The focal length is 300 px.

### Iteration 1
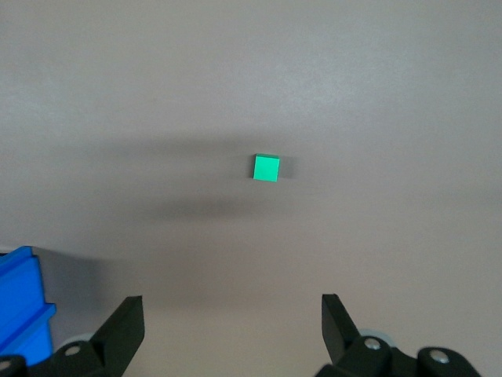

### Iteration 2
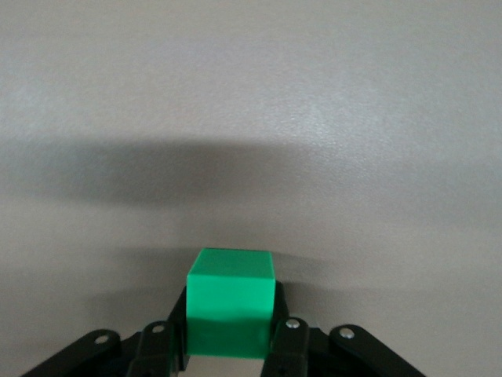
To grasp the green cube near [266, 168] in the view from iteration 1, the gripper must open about 38 millimetres.
